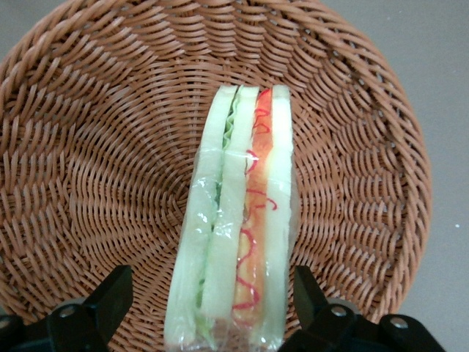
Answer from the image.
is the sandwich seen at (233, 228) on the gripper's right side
Yes.
